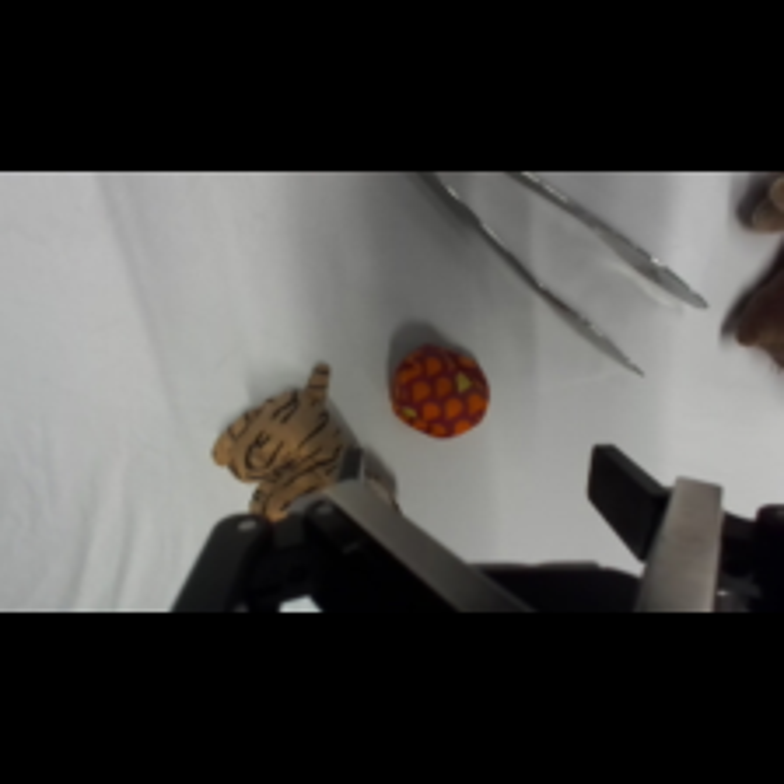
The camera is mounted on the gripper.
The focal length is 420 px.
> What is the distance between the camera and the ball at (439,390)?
About 272 millimeters.
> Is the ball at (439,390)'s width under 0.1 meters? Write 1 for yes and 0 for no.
1
